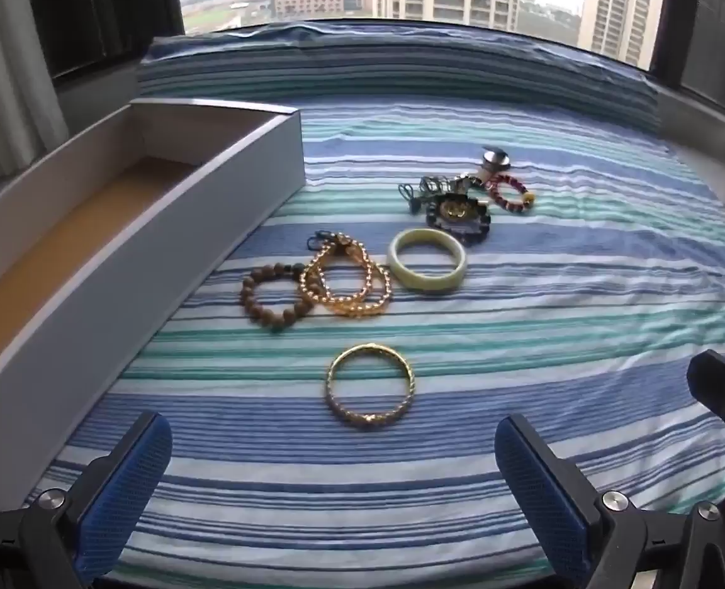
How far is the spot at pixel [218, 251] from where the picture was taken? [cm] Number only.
35.0

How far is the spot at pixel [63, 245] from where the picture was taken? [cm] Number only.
38.3

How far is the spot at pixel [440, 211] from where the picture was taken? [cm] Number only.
41.7

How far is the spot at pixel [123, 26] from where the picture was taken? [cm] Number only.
59.9

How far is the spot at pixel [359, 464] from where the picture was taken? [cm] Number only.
24.0

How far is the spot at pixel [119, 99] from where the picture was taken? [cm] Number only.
63.2

